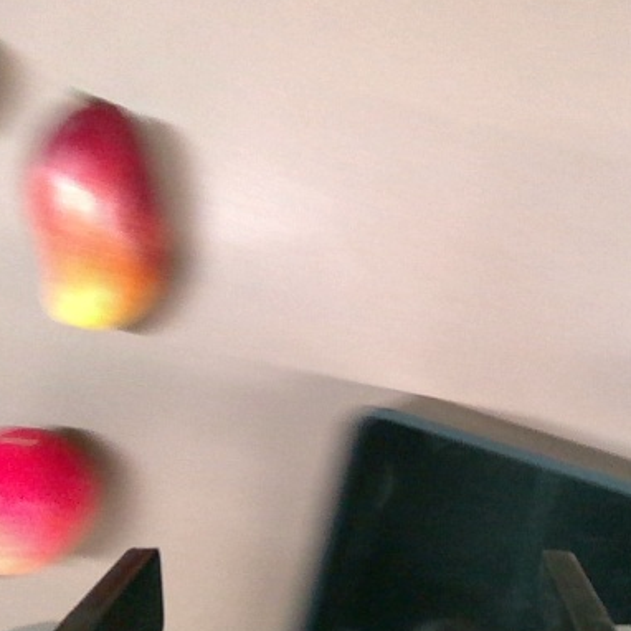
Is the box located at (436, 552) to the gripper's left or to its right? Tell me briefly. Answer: Looks like right.
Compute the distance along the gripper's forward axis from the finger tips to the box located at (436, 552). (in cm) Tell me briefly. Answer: Approximately 18.4 cm.
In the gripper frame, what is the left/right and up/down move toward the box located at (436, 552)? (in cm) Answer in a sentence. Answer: Move 3.6 cm to the right and 7.1 cm down.
